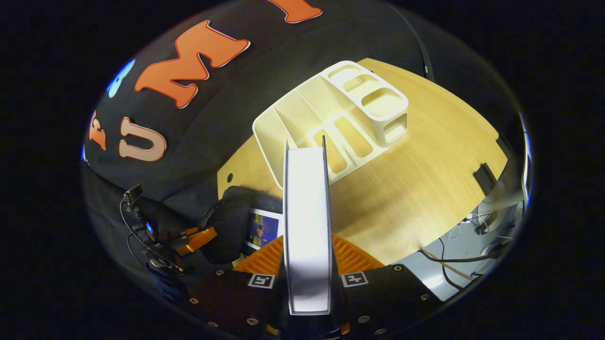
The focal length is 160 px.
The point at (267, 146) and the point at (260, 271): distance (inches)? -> 14.6
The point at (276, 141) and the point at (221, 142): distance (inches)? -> 14.5
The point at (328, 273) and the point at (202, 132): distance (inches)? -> 27.7
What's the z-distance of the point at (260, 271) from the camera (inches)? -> 3.1
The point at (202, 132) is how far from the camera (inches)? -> 20.9
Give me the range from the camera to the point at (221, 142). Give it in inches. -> 25.5
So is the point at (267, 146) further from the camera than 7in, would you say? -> yes
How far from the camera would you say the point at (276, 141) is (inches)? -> 18.3
